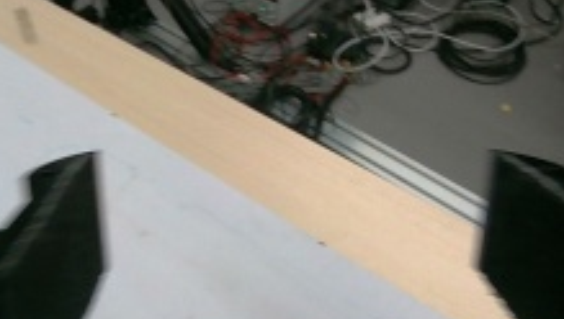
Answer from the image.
Can you estimate how far the spot at (459, 168) is from the spot at (251, 302) (feet)? Round it.
Around 3 feet.
closer one? the spot at (336, 140) / the spot at (184, 178)
The closer one is the spot at (184, 178).
Need depth of the spot at (374, 312) from the camera. Give it in feet. Round it.
Roughly 1 foot.
Please tell me the depth of the spot at (318, 86) as seen from the camera. Give it in feet. Round it.
4 feet, roughly.
Is the spot at (459, 168) more than 6 feet from where the picture was taken?
No.
Let me know the depth of the spot at (477, 104). Give it in feet. Round it.
The camera is 4 feet from the spot at (477, 104).
